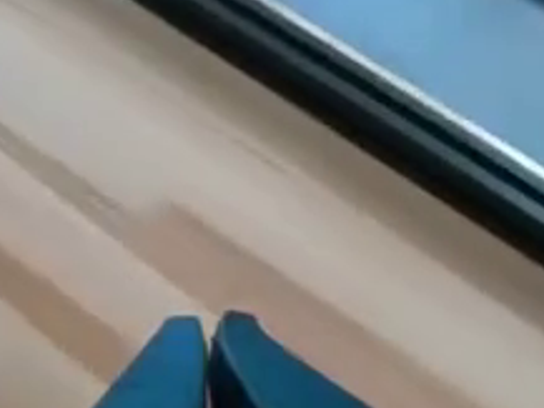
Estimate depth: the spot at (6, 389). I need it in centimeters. Roughly 24.9 centimeters.
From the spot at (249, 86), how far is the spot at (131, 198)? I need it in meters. 0.075 meters or so.
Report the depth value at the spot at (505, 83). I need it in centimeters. Somewhere near 161.7 centimeters.
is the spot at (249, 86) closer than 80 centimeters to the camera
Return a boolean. true
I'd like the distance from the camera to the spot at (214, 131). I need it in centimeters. 32.2 centimeters or so.
